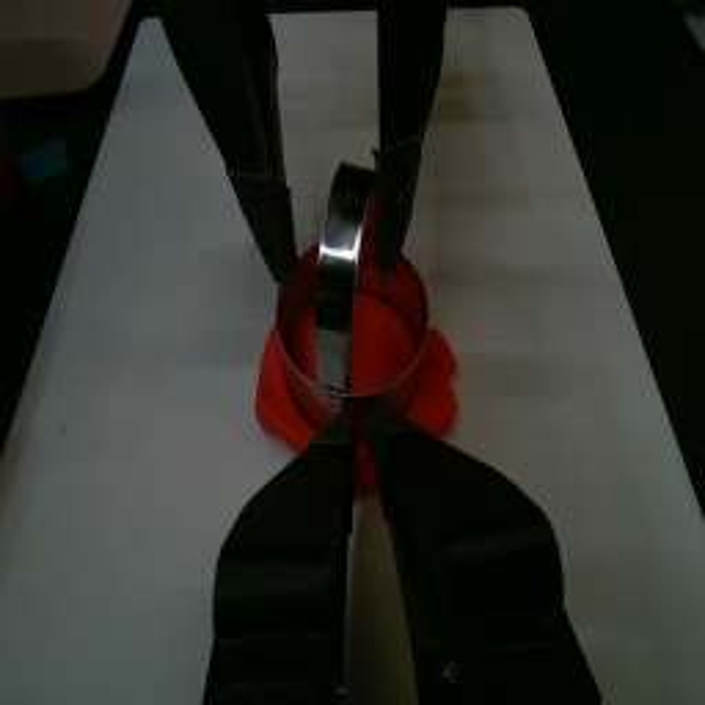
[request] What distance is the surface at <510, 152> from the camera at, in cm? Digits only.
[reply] 24.2
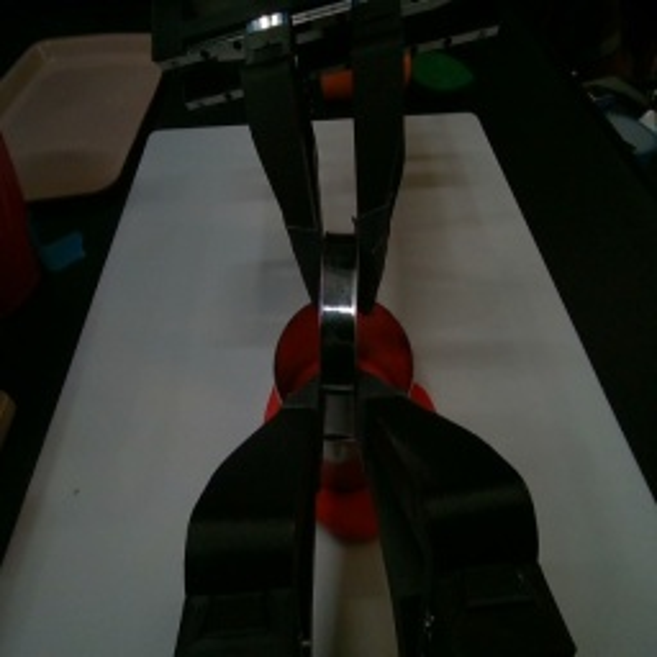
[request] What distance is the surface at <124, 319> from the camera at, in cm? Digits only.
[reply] 21.5
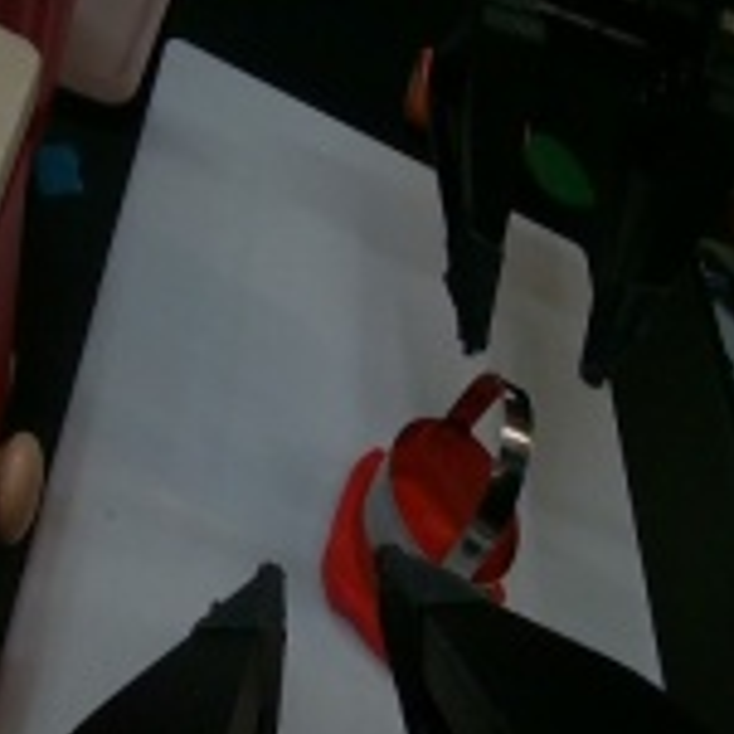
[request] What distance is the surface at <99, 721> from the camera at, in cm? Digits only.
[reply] 8.4
